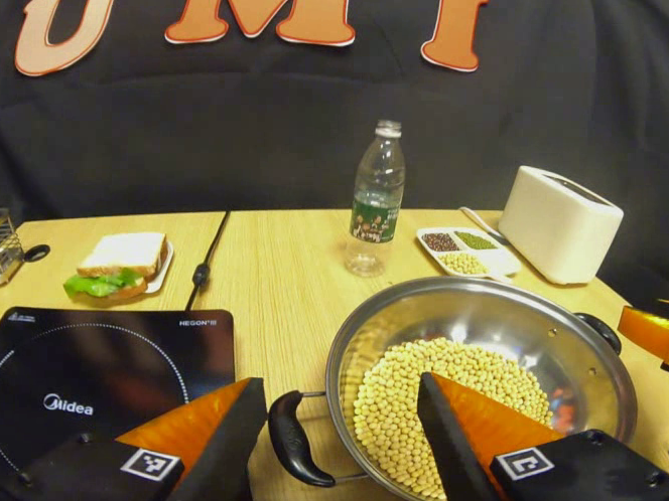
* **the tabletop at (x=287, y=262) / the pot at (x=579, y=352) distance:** 40.1 centimetres
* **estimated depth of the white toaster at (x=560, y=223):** 42.7 centimetres
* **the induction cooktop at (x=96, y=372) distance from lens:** 18.8 centimetres
